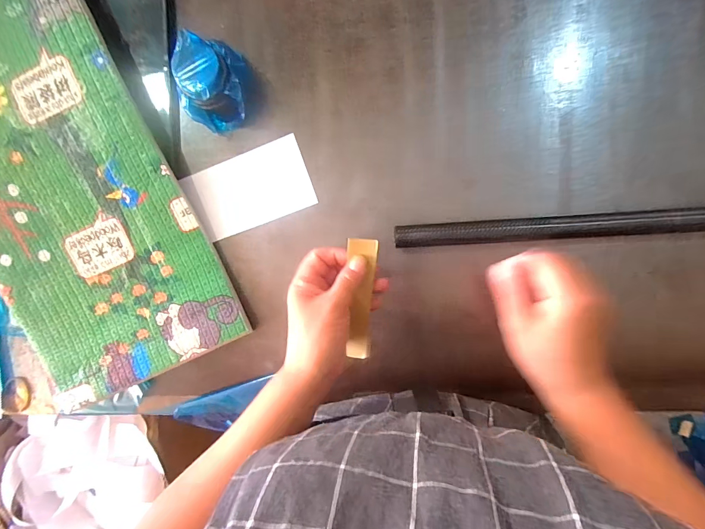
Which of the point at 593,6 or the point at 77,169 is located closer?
the point at 593,6

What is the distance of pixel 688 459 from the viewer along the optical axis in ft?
3.697

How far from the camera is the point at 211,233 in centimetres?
40.9

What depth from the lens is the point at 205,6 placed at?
0.384 m

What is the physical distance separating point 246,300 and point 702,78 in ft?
1.692

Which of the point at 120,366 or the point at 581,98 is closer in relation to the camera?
the point at 581,98

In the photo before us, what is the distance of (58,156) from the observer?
1.288 ft

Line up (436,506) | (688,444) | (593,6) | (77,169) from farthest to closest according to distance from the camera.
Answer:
(688,444) > (77,169) > (593,6) > (436,506)

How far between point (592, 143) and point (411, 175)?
0.181 metres

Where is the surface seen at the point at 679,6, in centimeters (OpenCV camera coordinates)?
(30.5, -24.0, 32.6)

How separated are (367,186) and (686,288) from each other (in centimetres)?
34.5

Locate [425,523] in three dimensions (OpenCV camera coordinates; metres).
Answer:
(0.034, 0.121, 0.163)

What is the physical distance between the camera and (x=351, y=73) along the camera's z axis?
1.225 ft

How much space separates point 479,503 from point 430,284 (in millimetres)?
239

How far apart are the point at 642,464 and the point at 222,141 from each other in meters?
0.480

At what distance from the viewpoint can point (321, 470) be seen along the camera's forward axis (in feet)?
0.621

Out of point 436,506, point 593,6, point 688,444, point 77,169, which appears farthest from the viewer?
point 688,444

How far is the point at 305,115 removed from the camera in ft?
1.252

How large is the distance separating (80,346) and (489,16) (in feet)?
1.927

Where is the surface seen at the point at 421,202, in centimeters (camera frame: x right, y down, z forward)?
(7.5, -6.8, 38.0)

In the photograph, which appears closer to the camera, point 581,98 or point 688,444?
point 581,98

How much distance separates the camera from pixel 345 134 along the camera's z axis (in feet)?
1.248

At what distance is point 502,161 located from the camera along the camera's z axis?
0.370m
